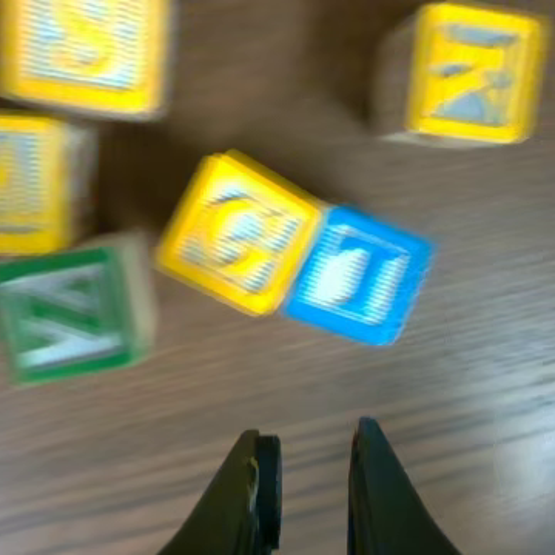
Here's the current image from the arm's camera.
> Which way, right or left, should the view swing so the shot moves off the green-faced cube at (74,302) and onto the yellow cube at (245,221)? Format: JSON
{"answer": "right"}
> If someone at the camera is told to take the leftmost of the two, which do they pick, the green-faced cube at (74,302) or the yellow cube at (245,221)? Format: JSON
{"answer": "the green-faced cube"}
